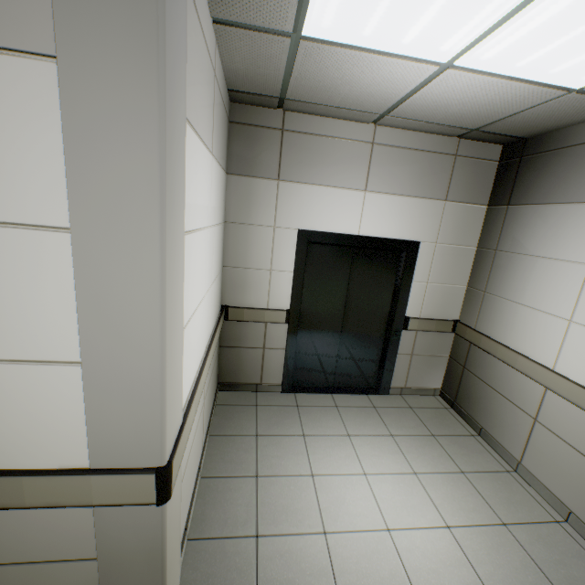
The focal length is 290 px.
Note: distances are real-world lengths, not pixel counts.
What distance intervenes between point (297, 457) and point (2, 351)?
98.4 inches

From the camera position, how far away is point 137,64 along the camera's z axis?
88cm

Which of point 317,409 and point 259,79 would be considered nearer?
point 259,79

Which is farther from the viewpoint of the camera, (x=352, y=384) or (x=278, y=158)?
(x=352, y=384)

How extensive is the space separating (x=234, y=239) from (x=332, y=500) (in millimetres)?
2668

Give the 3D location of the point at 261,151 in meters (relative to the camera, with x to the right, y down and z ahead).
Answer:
(-0.32, -1.50, 3.10)

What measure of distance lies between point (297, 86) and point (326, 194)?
111cm

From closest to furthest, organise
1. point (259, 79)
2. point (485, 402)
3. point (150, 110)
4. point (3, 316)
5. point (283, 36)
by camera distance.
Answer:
point (150, 110) < point (3, 316) < point (283, 36) < point (259, 79) < point (485, 402)

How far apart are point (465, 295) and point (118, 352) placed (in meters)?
3.98

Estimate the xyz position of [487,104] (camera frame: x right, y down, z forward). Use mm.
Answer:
(1604, -1544, 2404)

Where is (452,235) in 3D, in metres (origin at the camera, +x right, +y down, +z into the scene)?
(1.96, -0.70, 3.60)

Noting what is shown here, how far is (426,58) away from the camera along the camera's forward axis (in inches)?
73.3

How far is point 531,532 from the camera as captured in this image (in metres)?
2.34

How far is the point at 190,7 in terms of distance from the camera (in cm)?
124

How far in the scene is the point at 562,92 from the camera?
2.10 meters

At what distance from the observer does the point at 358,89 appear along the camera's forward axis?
237cm

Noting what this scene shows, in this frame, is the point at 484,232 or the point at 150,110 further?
the point at 484,232

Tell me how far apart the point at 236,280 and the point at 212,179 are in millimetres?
1438

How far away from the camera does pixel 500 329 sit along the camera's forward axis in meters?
3.25

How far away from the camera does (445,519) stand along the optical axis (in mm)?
2367

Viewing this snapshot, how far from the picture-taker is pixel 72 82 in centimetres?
87

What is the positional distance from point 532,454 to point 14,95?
167 inches

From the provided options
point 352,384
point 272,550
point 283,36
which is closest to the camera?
point 283,36
